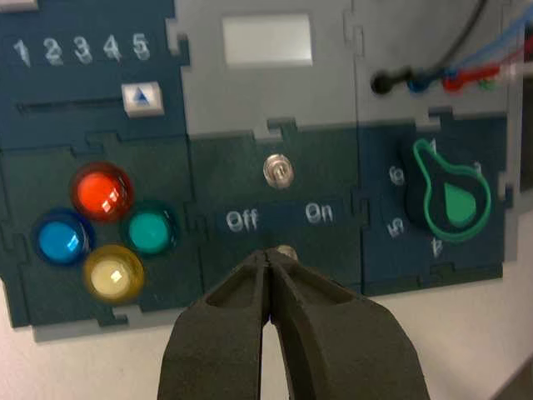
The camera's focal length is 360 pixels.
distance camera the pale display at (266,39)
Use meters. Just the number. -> 0.200
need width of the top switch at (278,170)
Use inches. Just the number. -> 0.7
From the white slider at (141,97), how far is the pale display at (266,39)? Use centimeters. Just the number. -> 7.6
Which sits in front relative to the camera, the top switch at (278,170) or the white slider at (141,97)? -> white slider
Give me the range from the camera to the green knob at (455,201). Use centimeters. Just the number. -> 20.6
